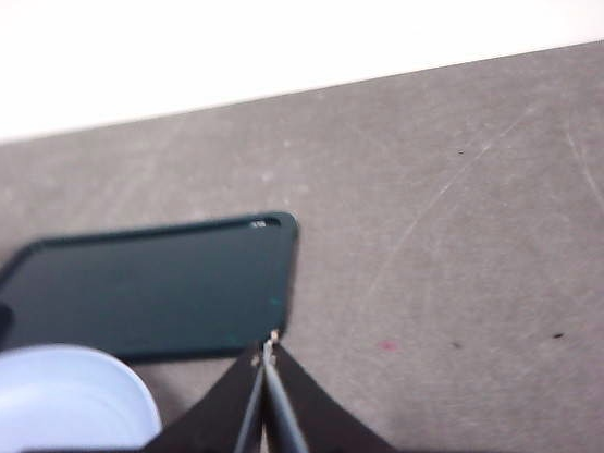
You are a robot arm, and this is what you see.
(1) how much left or right till im lined up with the plate seen at (15, 403)
Use m. Just the number. Use signs: + is right.
Solution: -0.155
(2) What distance along the pointing axis separates the jaws from the plate seen at (15, 403)? Use m. Just the number.
Solution: 0.149
(3) vertical gripper-frame offset to the plate seen at (15, 403)? Use m. Just the number. Positive means down.
Solution: 0.122
